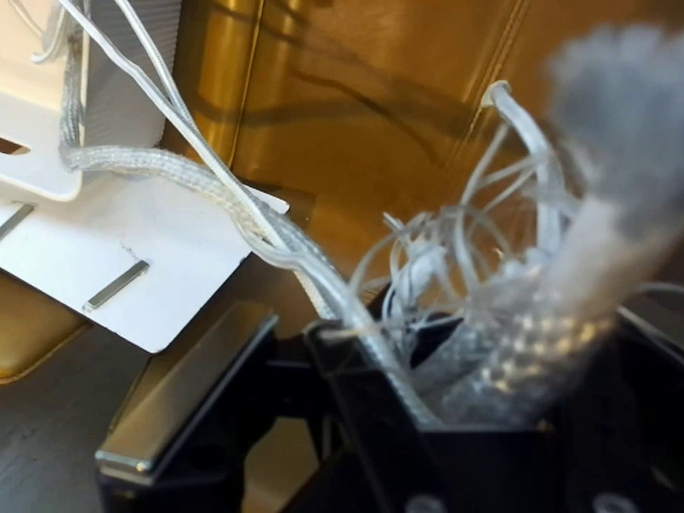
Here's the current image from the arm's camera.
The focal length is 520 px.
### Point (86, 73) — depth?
14.8 inches

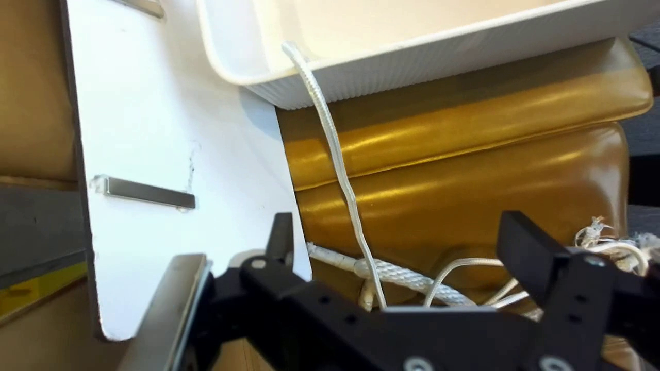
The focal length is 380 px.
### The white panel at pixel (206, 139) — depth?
10.8 inches

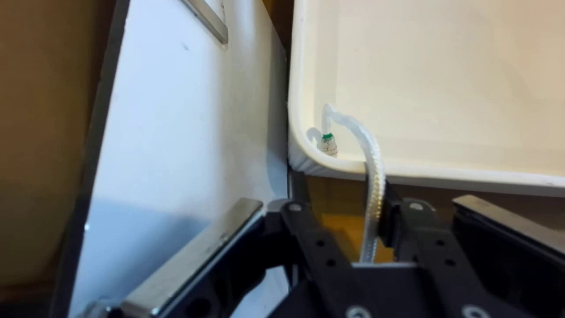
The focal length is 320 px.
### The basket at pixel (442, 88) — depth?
12.9 inches

